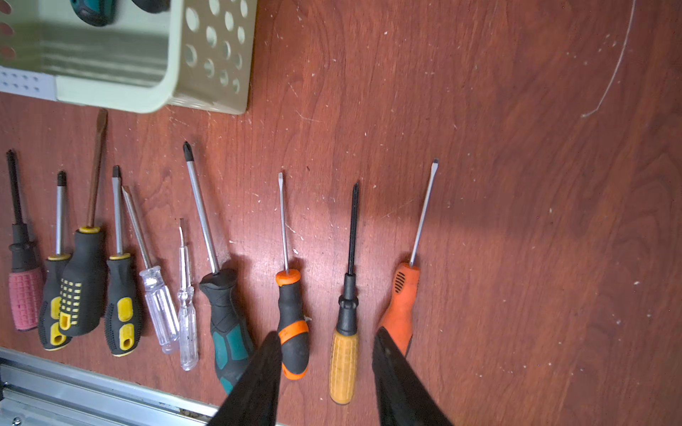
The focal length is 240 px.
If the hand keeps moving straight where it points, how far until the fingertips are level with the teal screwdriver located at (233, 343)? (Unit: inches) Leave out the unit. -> 2.5
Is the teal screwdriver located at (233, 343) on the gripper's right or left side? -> left
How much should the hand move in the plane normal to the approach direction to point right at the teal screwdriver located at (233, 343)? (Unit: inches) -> 3.1 left, then 3.4 down
